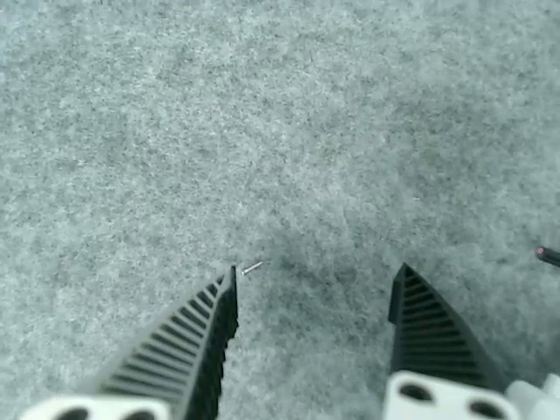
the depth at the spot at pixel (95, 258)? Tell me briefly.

The range from the camera to the spot at pixel (95, 258) is 13.3cm.

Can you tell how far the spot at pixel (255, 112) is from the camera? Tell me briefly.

Looking through the camera, the spot at pixel (255, 112) is about 13.8cm away.

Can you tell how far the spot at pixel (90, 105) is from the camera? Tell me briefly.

In camera coordinates, the spot at pixel (90, 105) has a depth of 13.6cm.

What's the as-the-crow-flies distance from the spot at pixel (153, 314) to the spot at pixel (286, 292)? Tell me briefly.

From the spot at pixel (153, 314) to the spot at pixel (286, 292) it is 4.5cm.

